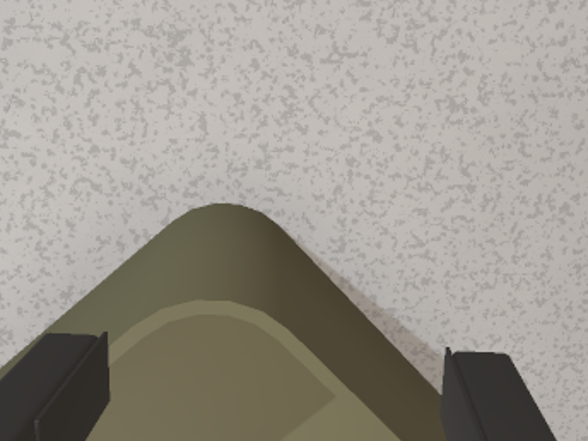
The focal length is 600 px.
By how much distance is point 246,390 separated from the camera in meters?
0.28

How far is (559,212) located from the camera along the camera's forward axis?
0.856 feet

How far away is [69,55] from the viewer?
0.23m

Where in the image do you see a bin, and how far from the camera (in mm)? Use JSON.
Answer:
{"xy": [246, 423], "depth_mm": 287}

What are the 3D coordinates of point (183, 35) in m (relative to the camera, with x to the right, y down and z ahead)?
(-0.042, -0.071, 0.225)

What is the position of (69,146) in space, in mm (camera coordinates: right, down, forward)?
(-89, -30, 238)

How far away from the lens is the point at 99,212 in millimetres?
249

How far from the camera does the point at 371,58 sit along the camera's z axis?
0.760 ft

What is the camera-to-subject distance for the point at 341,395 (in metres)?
0.19

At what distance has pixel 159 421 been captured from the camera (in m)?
0.28

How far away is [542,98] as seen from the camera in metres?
0.24
